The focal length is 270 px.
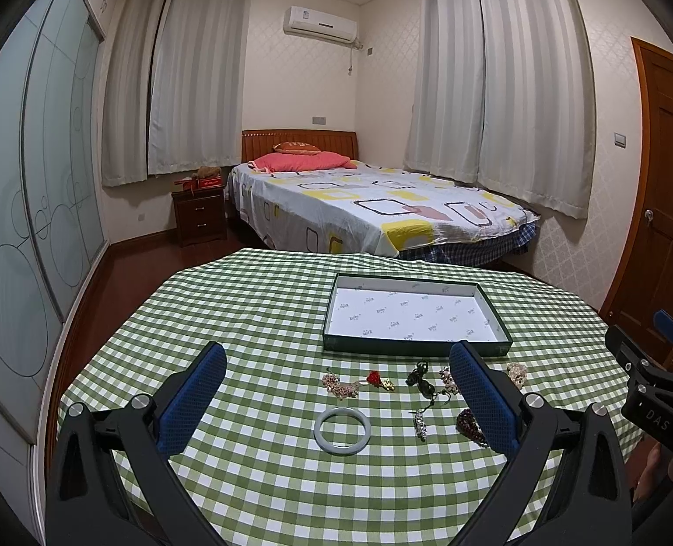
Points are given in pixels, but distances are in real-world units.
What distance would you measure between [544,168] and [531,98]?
1.640 feet

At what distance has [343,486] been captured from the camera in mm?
224

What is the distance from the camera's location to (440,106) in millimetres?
1781

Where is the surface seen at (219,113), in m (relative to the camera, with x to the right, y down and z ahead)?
(-1.071, -1.451, 1.988)

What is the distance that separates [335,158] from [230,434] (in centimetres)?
247.6

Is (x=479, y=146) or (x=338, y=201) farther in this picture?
(x=479, y=146)

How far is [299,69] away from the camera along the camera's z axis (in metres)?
2.268

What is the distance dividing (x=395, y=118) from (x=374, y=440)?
282.7cm

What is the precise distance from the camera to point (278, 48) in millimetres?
2025

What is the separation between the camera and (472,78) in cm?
145.5

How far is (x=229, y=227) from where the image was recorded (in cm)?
246.3

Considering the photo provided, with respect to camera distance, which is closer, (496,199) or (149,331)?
(149,331)

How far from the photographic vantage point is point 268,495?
20.7 cm

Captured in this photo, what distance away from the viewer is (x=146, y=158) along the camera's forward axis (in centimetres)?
176.7

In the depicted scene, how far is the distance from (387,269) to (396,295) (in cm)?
10.0

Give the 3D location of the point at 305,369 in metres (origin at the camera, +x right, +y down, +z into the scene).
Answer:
(-0.047, 0.146, 0.387)

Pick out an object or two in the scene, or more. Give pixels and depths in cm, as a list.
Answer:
- desk [260,318]: 49.1 cm

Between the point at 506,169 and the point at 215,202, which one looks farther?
the point at 215,202
